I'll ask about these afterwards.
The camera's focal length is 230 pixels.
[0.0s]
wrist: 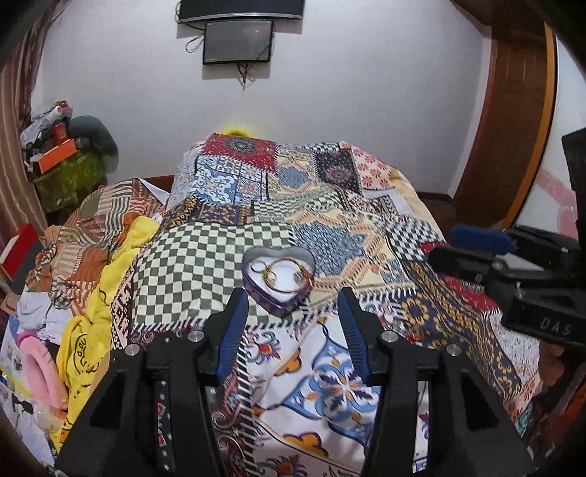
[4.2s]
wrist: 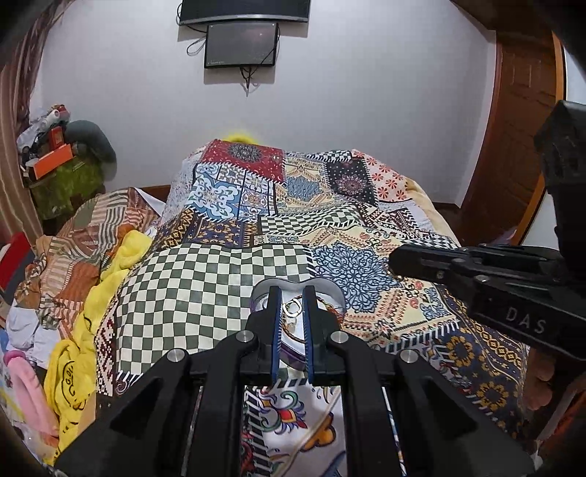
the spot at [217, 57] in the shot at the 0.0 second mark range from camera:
92.1 centimetres
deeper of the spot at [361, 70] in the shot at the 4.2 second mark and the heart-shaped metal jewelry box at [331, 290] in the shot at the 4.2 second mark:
the spot at [361, 70] in the shot at the 4.2 second mark
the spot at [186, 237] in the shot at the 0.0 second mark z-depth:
33.1 centimetres
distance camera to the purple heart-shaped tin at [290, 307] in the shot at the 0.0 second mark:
26.9 centimetres
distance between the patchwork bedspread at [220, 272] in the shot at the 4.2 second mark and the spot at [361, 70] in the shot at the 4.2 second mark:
145.7 centimetres
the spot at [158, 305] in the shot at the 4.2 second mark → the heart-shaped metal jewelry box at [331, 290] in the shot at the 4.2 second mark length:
19.7 centimetres
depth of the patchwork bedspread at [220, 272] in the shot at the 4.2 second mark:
26.6 centimetres
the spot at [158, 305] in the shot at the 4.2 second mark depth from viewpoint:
21.0 centimetres
